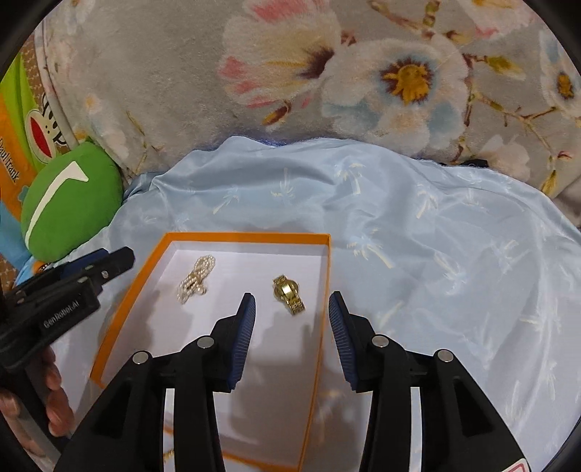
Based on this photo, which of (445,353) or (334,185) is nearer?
(445,353)

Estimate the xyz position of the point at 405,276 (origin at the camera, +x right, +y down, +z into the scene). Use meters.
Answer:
(0.109, 0.031, 0.197)

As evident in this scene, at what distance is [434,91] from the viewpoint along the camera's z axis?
20.2 cm

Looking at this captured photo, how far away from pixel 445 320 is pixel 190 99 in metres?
0.449

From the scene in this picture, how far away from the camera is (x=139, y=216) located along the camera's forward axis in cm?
33.9

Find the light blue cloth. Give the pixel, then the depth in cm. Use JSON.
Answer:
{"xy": [454, 253], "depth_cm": 19.2}

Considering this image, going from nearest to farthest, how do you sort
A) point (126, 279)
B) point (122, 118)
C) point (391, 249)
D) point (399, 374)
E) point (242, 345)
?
point (399, 374) < point (242, 345) < point (391, 249) < point (126, 279) < point (122, 118)

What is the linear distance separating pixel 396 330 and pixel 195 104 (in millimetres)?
412

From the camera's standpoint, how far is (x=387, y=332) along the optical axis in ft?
0.549

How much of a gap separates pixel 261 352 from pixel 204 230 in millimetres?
190

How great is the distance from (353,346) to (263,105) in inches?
12.97

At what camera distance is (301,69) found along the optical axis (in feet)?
0.757

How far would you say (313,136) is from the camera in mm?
322

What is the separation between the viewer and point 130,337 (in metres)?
0.187

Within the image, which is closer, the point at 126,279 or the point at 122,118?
the point at 126,279

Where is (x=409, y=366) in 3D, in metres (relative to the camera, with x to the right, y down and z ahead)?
(0.040, 0.041, 0.061)

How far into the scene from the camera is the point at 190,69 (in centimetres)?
23.8

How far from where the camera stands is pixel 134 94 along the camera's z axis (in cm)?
26.6
